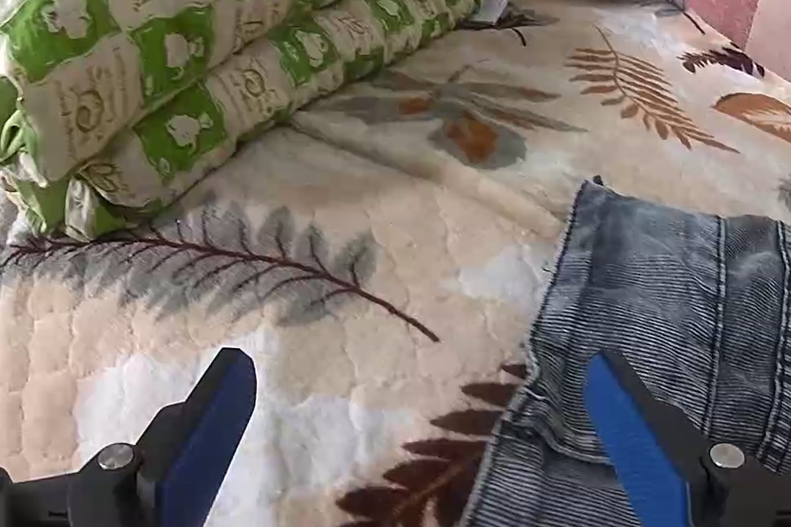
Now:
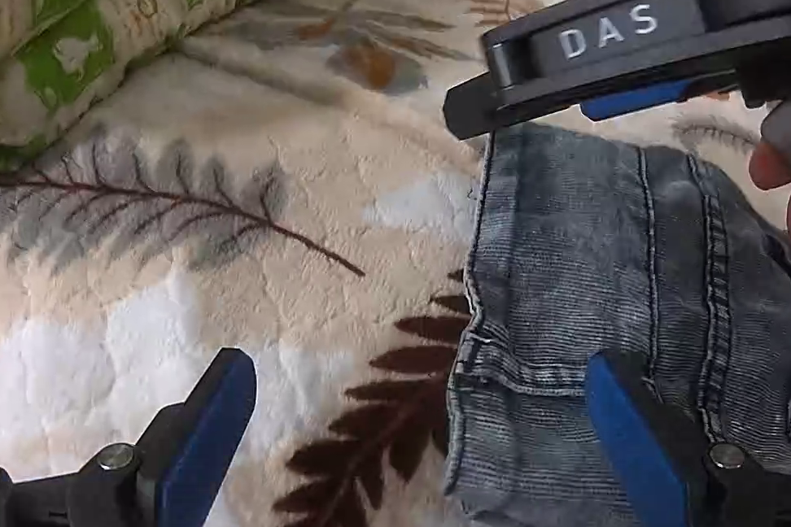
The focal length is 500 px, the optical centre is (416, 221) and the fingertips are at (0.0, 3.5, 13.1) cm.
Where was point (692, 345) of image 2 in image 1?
[750, 426]
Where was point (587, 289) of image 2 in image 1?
[644, 365]
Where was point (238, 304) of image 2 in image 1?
[316, 359]
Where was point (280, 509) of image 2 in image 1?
out of view
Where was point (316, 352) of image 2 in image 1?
[381, 407]
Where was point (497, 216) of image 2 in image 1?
[566, 289]
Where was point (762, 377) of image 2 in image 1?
out of view
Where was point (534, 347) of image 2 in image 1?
[582, 414]
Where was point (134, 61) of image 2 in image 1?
[245, 135]
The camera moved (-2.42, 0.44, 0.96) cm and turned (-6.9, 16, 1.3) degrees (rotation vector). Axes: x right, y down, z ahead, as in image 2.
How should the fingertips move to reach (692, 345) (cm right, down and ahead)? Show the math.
In image 1: (750, 426)
Lens distortion: too large to triangulate
Depth ≈ 15.0 cm
Right of the camera ≈ 9.6 cm
Down from the camera ≈ 4.3 cm
From the fingertips = (right, down, depth) − fingertips = (9.6, 4.3, 15.0) − (0.0, 3.5, 13.1) = (9.6, 0.8, 1.9) cm
Between the fingers? no
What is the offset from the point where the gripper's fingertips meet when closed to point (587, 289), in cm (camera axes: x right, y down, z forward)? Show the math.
In image 1: (644, 365)
Lens distortion: too large to triangulate
Depth ≈ 15.4 cm
Right of the camera ≈ 5.6 cm
Down from the camera ≈ 2.2 cm
From the fingertips = (right, down, depth) − fingertips = (5.6, 2.2, 15.4) − (0.0, 3.5, 13.1) = (5.6, -1.3, 2.3) cm
Between the fingers? no
